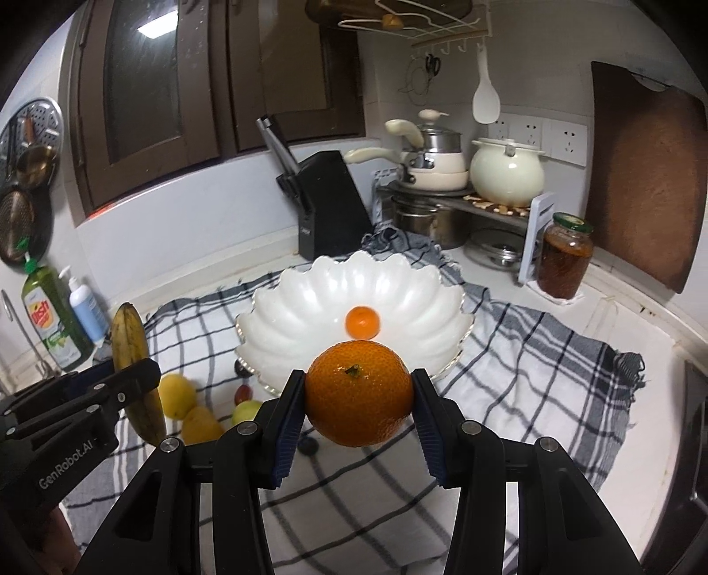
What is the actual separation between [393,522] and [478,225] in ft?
2.06

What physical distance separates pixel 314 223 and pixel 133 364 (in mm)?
459

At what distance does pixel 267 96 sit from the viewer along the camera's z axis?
1.602 ft

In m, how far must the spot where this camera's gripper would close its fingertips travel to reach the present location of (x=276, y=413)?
0.06

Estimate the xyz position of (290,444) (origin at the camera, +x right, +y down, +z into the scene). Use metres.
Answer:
(-0.023, 0.047, 0.082)

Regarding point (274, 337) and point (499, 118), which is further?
point (499, 118)

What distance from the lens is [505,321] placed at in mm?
365

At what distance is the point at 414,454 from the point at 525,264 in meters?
0.37

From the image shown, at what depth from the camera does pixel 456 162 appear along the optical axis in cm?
50.8

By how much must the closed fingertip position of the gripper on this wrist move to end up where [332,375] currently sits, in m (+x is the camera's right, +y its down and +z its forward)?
(-0.011, -0.009, -0.028)

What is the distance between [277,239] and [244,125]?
0.974ft

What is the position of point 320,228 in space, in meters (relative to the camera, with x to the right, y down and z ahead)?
(-0.077, -0.153, 0.538)

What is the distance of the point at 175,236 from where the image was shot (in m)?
0.48

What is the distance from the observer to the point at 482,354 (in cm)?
32.9

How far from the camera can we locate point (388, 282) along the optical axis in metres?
0.42

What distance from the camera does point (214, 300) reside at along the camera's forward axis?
0.48 metres

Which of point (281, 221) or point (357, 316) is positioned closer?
point (357, 316)

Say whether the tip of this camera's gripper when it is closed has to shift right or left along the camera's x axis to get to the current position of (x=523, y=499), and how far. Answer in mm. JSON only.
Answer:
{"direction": "right", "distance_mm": 46}

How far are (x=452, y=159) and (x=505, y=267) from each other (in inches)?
10.24

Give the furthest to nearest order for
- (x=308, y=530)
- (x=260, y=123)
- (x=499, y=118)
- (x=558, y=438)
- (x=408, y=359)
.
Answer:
(x=499, y=118), (x=260, y=123), (x=408, y=359), (x=558, y=438), (x=308, y=530)

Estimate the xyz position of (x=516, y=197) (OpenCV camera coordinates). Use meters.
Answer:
(0.298, -0.200, 0.424)

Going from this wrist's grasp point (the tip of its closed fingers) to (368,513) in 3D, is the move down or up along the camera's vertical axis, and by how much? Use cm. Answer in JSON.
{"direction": "down", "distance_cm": 14.4}

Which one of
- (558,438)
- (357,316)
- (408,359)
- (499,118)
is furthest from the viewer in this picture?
(499,118)

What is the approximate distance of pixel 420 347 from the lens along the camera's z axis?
1.111 feet

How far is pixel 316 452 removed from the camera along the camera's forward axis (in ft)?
0.79

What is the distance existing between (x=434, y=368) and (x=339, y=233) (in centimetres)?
37.6

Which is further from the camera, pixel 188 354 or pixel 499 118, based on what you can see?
pixel 499 118
